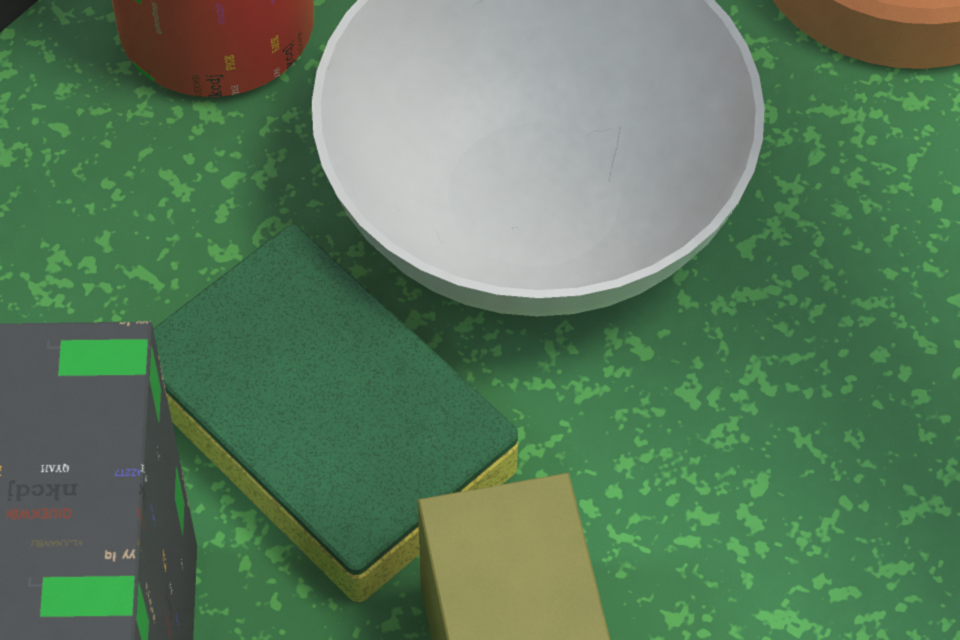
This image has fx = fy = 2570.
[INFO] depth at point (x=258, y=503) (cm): 85.7
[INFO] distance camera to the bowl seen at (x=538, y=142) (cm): 93.5
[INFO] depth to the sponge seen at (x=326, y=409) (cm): 85.1
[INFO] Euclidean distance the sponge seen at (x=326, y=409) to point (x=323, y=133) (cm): 9.5
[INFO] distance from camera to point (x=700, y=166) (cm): 90.9
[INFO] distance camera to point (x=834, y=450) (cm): 87.5
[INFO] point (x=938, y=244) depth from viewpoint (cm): 91.8
